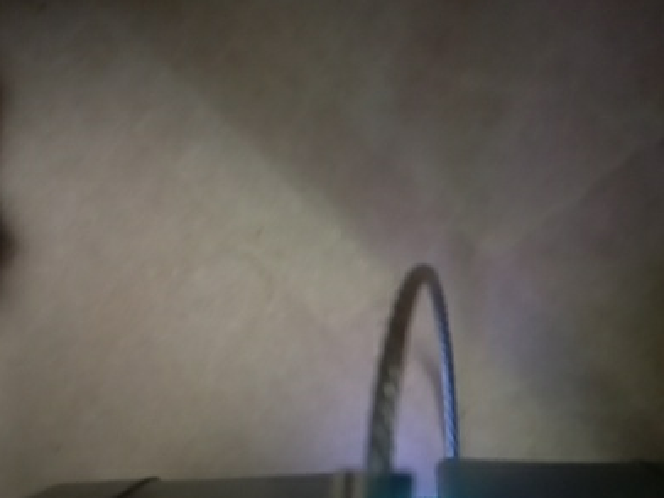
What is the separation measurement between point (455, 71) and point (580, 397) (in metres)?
0.041

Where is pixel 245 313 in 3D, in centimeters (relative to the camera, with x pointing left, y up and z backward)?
(1.1, -0.8, -7.2)

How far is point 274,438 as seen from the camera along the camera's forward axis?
0.068 metres

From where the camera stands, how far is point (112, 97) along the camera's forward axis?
0.078 meters

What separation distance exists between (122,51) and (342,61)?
1.23 inches

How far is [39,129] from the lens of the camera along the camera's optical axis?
7.7 cm

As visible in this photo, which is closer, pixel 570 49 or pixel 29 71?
pixel 570 49

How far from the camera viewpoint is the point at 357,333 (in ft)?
0.234

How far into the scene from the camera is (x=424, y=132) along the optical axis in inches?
2.64

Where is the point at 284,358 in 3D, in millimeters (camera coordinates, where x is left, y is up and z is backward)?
(6, -14, -71)

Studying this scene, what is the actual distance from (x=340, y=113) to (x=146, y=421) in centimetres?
4.5

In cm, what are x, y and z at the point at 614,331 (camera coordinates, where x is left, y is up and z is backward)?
(-3.3, -0.9, -6.2)

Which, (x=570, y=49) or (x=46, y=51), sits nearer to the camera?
(x=570, y=49)

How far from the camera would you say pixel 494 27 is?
5.8 cm

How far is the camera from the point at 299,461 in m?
0.067

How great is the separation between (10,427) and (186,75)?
0.050m

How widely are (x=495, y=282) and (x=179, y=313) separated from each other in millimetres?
40

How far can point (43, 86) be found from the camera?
0.257ft

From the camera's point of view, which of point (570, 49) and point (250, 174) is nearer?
point (570, 49)

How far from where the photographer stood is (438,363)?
0.070 metres
